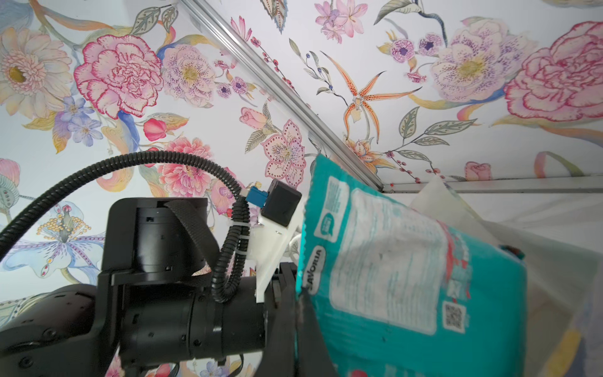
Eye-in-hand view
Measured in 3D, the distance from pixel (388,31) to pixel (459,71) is 127 mm.
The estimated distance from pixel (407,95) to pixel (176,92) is 495 mm.
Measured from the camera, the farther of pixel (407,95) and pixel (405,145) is pixel (405,145).
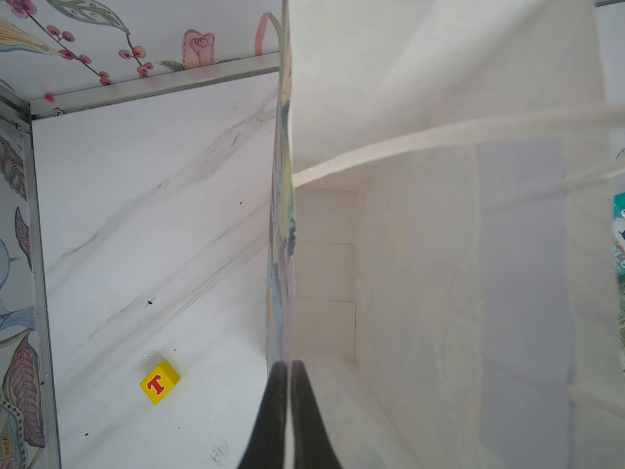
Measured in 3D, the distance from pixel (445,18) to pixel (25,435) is 551 mm.
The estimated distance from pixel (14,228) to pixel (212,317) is 311 mm.
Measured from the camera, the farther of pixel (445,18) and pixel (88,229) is pixel (88,229).
